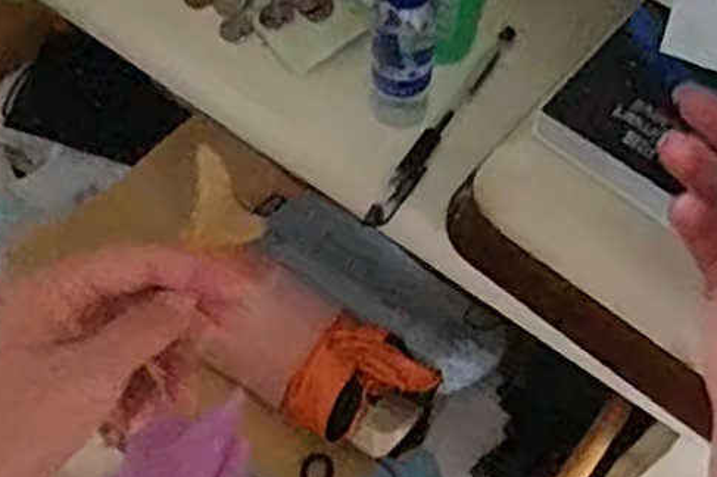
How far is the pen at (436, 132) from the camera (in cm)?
53.3
